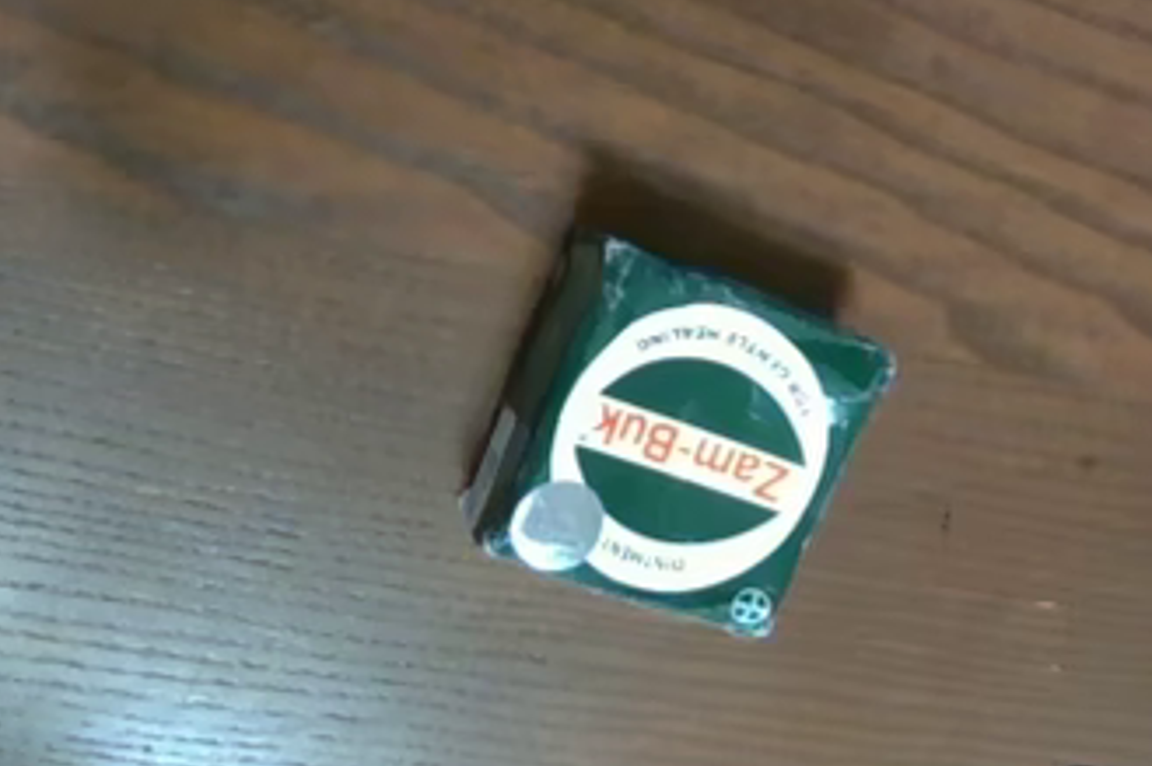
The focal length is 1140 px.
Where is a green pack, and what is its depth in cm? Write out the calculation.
Position in the image: (691, 393)
Edge pixels: (612, 591), (738, 284)
Span in the image = √((738 - 612)² + (591 - 284)²) = 332 px
Actual span ≈ 6.2 cm
Depth = focal length · actual span / span in the image = 1140 · 6.2 / 332 = 21.3 cm
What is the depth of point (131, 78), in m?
0.199
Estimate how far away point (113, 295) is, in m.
0.207
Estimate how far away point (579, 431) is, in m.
0.205
